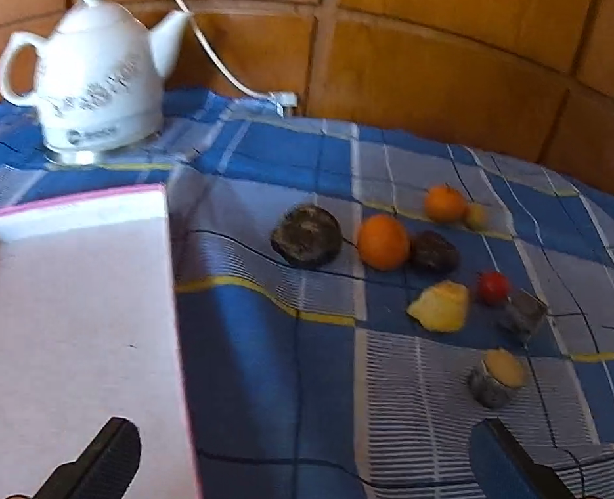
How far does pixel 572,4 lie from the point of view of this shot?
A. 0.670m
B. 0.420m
B

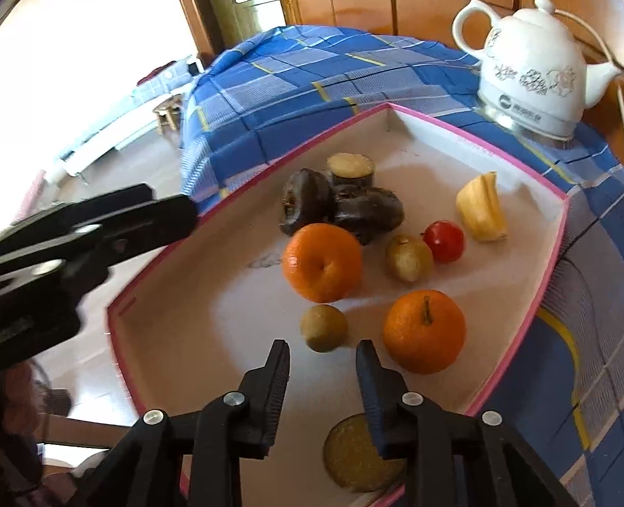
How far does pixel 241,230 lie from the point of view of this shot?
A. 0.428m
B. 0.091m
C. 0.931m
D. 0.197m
D

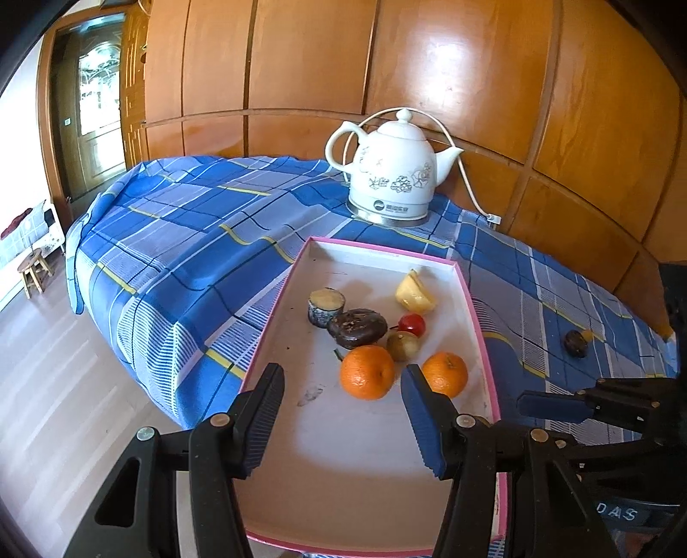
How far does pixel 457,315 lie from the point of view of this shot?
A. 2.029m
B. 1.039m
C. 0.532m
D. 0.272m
D

